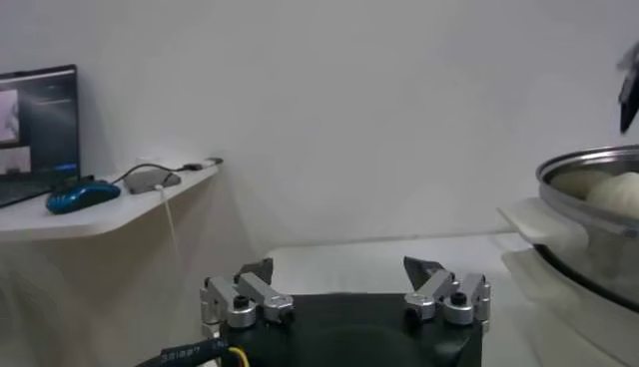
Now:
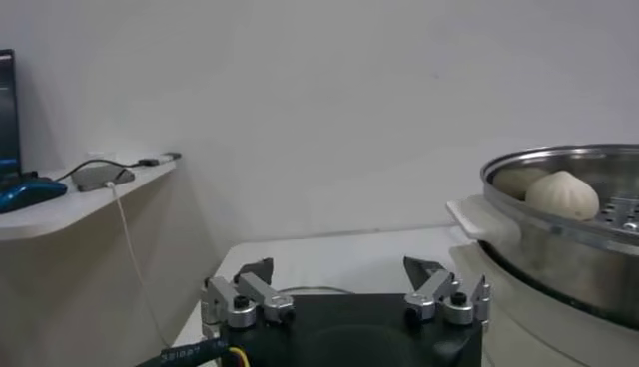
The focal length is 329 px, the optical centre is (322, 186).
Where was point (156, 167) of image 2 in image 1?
[199, 171]
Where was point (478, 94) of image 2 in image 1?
[527, 92]
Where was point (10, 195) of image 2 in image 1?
[73, 197]
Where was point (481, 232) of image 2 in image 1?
[541, 236]
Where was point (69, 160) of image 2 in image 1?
[122, 164]
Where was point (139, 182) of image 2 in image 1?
[184, 185]
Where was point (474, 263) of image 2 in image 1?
[532, 271]
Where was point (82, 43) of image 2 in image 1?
[135, 55]
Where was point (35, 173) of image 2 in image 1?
[92, 177]
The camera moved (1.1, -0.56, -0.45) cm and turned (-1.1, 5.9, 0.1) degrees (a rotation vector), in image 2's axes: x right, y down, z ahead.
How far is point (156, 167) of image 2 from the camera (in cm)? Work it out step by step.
Match in image 1: (199, 171)
Lens distortion: small
With the camera's turn undone = (199, 171) rotated by (1.1, -5.9, -0.1) degrees = (158, 164)
Shift in y = 164 - 167 = -3 px, too small to triangulate
Estimated depth ≈ 64.1 cm
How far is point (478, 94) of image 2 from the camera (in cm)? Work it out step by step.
Match in image 1: (527, 92)
Lens distortion: small
With the camera's turn undone = (527, 92) rotated by (1.1, -5.9, -0.1) degrees = (483, 90)
Shift in x = 483 - 478 = 5 px, too small to triangulate
Estimated depth ≈ 65.1 cm
